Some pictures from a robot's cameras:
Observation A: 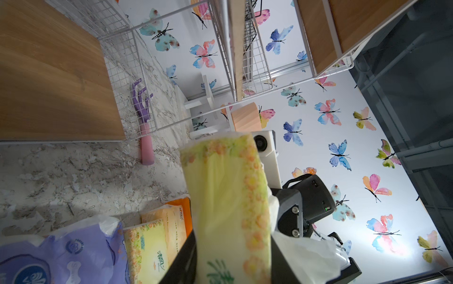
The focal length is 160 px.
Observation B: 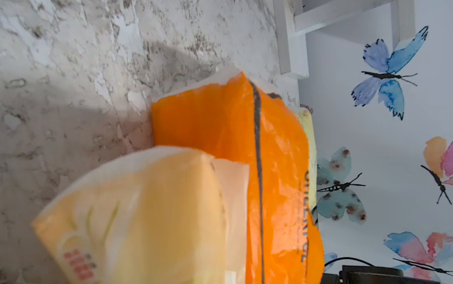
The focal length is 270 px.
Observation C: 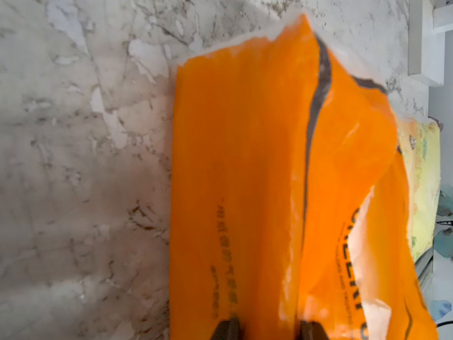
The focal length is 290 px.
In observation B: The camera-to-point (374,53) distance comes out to 604 mm.
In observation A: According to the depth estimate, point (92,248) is 165 mm from the camera.
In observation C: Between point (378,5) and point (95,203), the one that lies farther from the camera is point (378,5).
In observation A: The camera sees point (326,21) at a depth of 252 mm.
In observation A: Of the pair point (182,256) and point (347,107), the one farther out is point (347,107).
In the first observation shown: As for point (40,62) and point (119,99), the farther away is point (119,99).
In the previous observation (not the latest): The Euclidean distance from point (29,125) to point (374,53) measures 622 mm.
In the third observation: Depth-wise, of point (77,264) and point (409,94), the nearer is point (77,264).
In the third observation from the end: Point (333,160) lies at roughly 775 mm from the camera.
